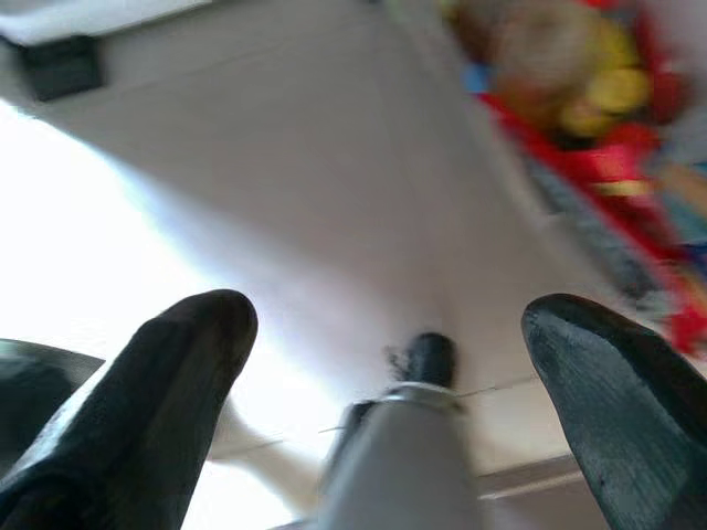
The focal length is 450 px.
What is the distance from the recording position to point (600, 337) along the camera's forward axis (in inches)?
2.91

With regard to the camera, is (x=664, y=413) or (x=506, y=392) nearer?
(x=664, y=413)

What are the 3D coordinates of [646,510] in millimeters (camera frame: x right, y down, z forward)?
(43, 37, 65)

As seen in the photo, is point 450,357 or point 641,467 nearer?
point 641,467

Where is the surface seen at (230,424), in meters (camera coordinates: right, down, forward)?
(-0.173, 0.225, 0.608)

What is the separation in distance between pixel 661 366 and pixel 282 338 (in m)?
0.579

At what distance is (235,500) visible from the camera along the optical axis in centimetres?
59.9

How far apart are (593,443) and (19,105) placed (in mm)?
941

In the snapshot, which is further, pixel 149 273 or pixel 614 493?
pixel 149 273

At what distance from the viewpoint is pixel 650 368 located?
0.066m

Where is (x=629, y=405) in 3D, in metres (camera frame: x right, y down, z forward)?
(0.042, 0.022, 0.067)

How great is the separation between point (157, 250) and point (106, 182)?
148mm

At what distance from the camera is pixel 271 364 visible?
61.4 centimetres

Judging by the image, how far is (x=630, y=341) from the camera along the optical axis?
0.233 ft

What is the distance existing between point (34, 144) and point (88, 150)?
0.311 feet

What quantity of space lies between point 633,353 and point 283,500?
0.628 m

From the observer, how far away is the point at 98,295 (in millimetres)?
661

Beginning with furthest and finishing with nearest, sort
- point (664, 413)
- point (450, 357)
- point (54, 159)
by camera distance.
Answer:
point (54, 159) > point (450, 357) > point (664, 413)

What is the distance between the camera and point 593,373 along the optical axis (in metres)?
0.076

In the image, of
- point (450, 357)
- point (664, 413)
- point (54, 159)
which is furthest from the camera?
point (54, 159)

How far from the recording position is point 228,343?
0.087 meters

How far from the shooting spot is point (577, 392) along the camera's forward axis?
0.081 meters

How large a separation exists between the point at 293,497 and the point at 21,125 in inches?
28.83
